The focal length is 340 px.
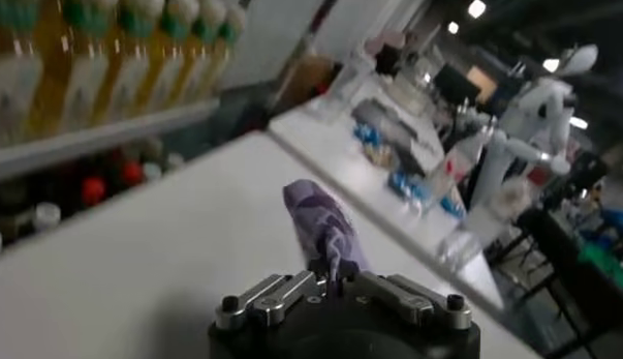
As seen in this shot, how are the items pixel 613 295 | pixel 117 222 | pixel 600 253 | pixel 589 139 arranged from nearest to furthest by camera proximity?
pixel 117 222
pixel 613 295
pixel 600 253
pixel 589 139

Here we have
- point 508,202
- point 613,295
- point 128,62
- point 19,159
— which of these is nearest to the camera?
point 19,159

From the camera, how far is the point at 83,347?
0.710 feet

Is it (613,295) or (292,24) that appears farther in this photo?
(292,24)

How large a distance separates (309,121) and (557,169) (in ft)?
5.302

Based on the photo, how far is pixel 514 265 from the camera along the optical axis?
3.678 meters

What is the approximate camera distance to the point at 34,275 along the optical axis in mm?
231

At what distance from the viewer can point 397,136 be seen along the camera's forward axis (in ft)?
4.114

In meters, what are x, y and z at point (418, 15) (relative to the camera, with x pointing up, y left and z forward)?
(3.235, -2.120, 6.720)

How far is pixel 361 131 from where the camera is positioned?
0.991m

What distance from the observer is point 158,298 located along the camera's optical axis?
0.270m

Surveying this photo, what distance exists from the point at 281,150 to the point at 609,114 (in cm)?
759.7

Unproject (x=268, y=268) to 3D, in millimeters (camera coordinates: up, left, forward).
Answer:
(-96, 47, 368)

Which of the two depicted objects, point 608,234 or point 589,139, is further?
point 589,139

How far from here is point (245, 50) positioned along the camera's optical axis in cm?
216.6

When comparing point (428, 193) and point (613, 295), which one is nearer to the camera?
point (428, 193)

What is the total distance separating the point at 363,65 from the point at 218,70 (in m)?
0.364

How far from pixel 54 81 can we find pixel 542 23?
7.694 m

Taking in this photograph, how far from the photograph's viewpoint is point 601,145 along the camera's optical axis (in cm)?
599.9

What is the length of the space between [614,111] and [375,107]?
22.269 ft

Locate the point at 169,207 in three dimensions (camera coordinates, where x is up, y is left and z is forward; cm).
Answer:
(-2.9, 14.6, 35.0)

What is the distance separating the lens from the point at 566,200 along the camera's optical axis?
16.282 ft

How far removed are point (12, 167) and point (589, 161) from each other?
777.4 centimetres
